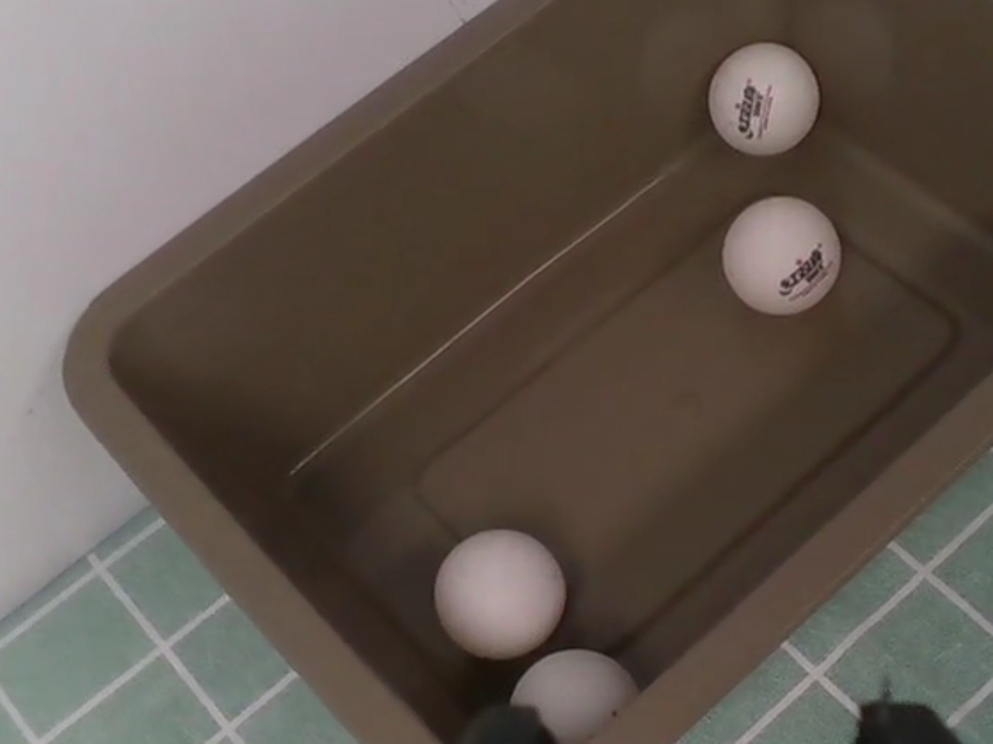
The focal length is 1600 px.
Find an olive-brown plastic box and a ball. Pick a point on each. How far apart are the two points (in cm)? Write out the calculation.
Olive-brown plastic box: at (439, 350), depth ≈ 57.4 cm
Ball: at (503, 572), depth ≈ 48.7 cm
Gap in the image plane ≈ 7.8 cm
Depth gap = 57.4 − 48.7 = 8.7 cm
Distance = √(gap in the image plane² + depth gap²) = √(7.8² + 8.7²) = 11.7 cm
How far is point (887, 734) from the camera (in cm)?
10.9
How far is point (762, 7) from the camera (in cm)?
58.3
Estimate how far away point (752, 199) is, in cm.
59.7
